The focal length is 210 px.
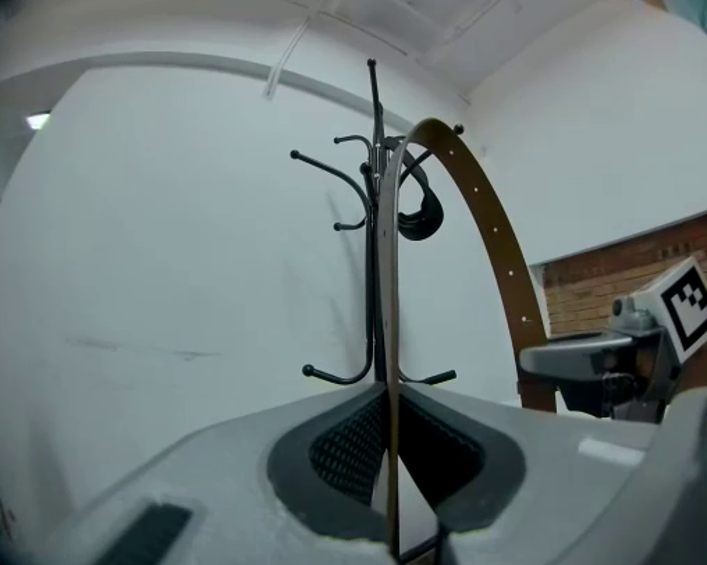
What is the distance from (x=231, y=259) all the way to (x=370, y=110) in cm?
95.9

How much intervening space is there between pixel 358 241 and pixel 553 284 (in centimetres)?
121.9

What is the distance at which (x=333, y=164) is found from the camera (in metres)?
0.755

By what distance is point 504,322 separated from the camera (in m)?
1.012

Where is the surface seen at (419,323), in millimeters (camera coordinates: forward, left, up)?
(765, -250, -159)

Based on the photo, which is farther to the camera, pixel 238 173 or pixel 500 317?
pixel 500 317

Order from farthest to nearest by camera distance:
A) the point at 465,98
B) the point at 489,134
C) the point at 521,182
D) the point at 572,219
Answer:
the point at 465,98 > the point at 489,134 > the point at 521,182 > the point at 572,219

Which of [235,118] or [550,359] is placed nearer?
[550,359]

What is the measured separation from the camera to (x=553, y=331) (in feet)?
2.992

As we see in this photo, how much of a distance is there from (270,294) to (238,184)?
1.183 ft

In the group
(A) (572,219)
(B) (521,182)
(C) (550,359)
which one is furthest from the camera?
(B) (521,182)

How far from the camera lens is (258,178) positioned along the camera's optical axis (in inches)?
24.80

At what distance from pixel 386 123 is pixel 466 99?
131.9cm

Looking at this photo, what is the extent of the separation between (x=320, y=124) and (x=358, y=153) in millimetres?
205

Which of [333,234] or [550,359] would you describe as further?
[333,234]

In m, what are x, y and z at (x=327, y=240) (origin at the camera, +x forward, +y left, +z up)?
(0.687, 0.086, 0.139)

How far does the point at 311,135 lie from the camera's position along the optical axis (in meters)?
0.741

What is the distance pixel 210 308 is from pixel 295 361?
0.878ft

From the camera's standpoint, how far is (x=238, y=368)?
51.3 cm

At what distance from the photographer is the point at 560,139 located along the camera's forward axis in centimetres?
77.1

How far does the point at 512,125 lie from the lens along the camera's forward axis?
106.0cm

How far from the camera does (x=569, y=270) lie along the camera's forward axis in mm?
842

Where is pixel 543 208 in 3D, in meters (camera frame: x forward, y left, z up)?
(0.915, -1.124, 0.463)
